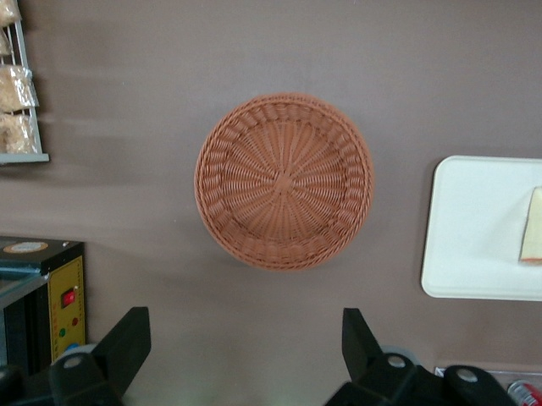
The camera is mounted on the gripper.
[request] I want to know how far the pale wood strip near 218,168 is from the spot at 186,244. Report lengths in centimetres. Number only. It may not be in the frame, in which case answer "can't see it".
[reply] can't see it
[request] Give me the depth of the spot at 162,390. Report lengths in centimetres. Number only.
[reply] 66.8
